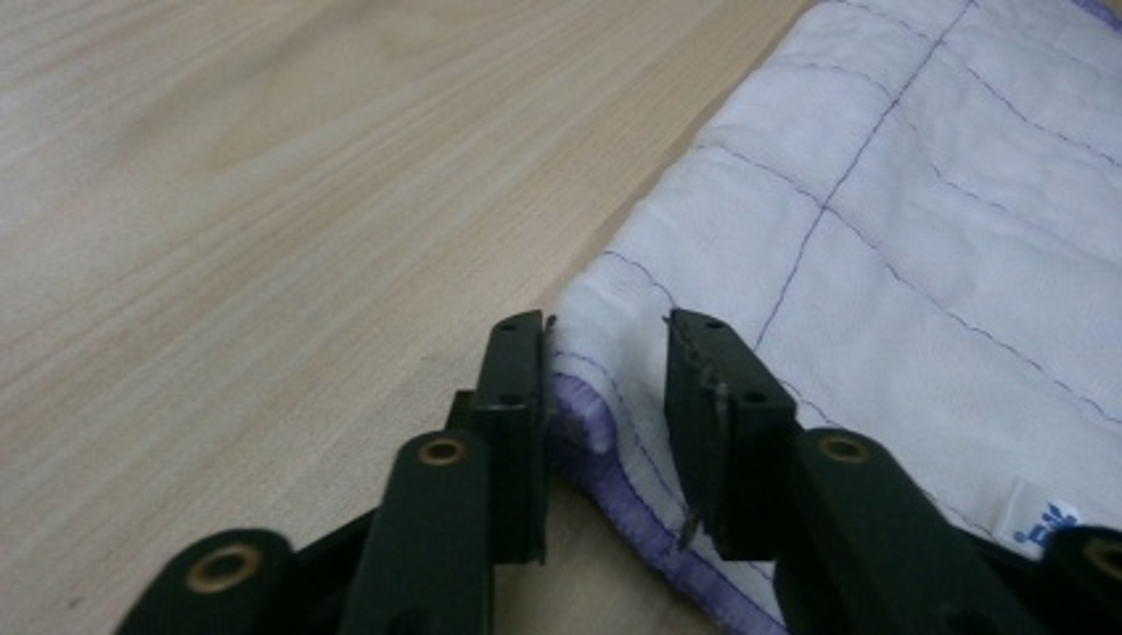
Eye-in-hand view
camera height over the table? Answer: 10.6 cm.
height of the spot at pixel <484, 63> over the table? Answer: 0.0 cm.
